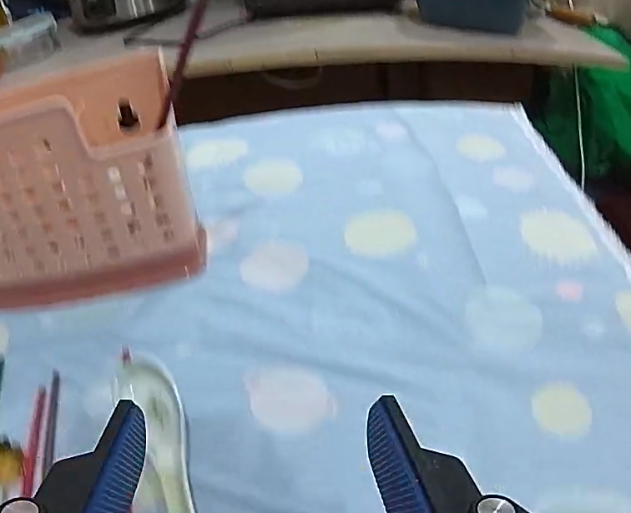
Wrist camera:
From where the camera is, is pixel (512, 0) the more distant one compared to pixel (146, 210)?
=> yes
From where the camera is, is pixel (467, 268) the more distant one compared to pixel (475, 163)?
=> no
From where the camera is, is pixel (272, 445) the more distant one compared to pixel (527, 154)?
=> no
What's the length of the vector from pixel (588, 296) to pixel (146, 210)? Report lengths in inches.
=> 11.5 in
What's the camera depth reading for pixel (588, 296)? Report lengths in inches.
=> 12.1 in
